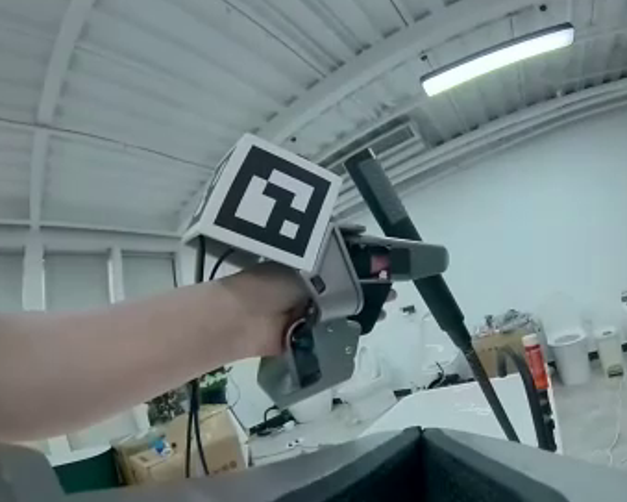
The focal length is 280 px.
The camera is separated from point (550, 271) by 2.987 metres.
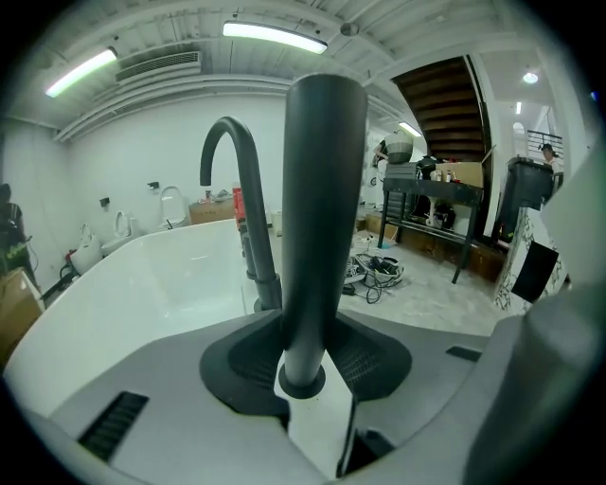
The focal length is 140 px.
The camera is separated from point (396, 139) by 2.422 metres.
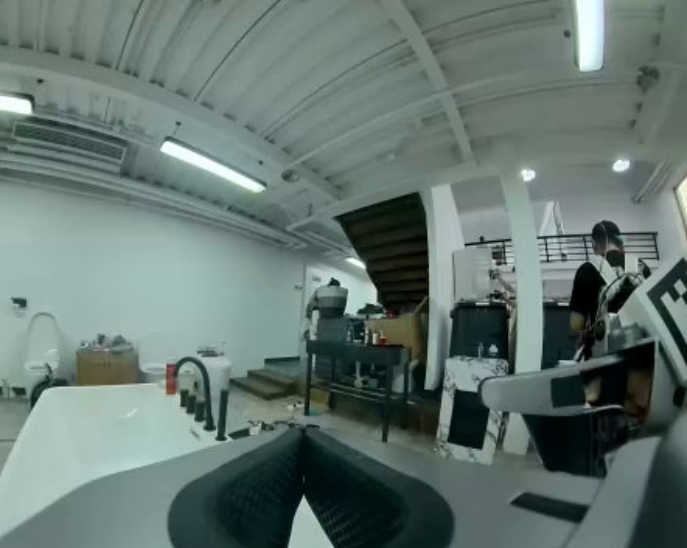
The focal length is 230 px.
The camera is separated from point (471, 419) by 2.119 metres.
